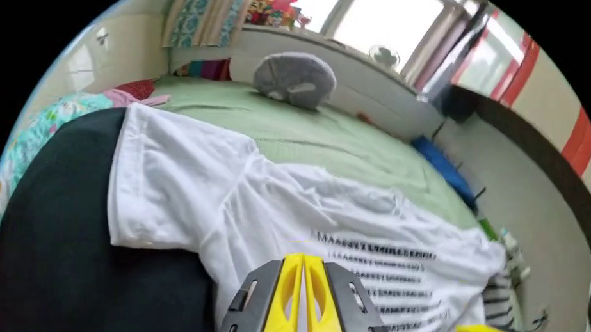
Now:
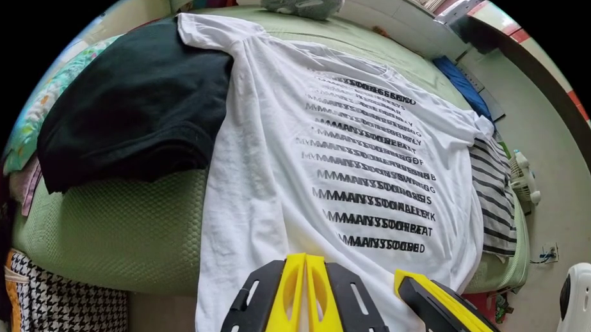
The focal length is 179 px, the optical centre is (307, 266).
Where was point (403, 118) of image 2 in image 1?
[424, 283]
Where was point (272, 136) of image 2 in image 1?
out of view
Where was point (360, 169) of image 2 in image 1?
out of view
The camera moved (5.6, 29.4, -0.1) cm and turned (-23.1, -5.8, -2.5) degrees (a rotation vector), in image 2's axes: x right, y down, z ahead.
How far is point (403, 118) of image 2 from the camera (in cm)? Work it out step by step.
Same point in image 1: (424, 283)
Lens distortion: too large to triangulate
Depth ≈ 32.2 cm
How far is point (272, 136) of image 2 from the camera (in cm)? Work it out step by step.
Same point in image 1: out of view, so can't triangulate
Depth ≈ 22.7 cm
